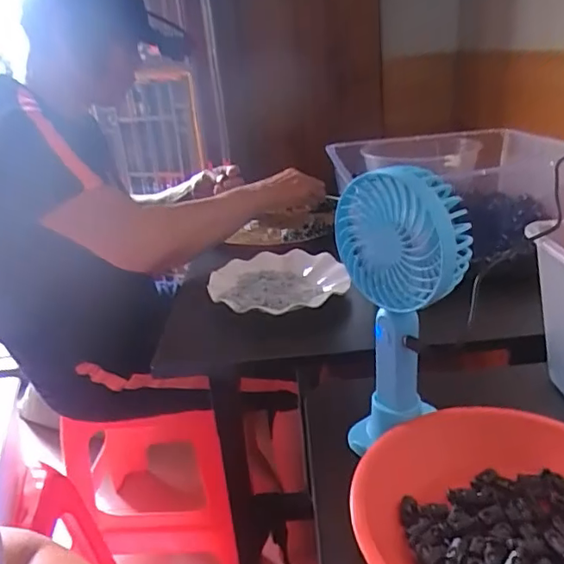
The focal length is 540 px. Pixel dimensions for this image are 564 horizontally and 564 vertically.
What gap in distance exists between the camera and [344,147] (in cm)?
87.9

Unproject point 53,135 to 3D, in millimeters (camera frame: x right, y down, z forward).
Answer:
(-321, -205, 754)

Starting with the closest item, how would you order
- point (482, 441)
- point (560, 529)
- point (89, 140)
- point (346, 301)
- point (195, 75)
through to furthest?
point (560, 529), point (482, 441), point (346, 301), point (89, 140), point (195, 75)

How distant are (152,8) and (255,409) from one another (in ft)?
2.368

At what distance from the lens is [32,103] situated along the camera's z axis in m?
0.768

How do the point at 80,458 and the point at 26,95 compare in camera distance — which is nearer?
the point at 26,95

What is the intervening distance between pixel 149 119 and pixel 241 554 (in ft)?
3.575

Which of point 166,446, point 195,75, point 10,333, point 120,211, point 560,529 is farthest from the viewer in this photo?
point 166,446

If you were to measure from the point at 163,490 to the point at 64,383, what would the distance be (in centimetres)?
64.8

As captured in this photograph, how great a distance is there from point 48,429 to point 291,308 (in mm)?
1417

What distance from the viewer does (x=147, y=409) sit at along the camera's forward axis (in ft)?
3.231

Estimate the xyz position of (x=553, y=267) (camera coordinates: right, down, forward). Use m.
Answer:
(0.225, -0.012, 0.448)

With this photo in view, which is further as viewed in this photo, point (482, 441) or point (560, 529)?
point (482, 441)

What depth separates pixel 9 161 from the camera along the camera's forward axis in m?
0.793

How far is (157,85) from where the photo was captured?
51.28 inches

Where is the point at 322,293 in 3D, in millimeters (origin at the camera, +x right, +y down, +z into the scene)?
(51, 14, 669)

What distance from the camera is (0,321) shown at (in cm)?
90.2

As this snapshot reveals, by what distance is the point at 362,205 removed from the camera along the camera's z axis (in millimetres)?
392

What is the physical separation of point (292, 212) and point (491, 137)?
35.7 centimetres

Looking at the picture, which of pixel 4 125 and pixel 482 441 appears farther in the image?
pixel 4 125

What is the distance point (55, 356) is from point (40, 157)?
1.145ft

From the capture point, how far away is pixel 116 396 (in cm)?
95.9

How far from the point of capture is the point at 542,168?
2.392ft
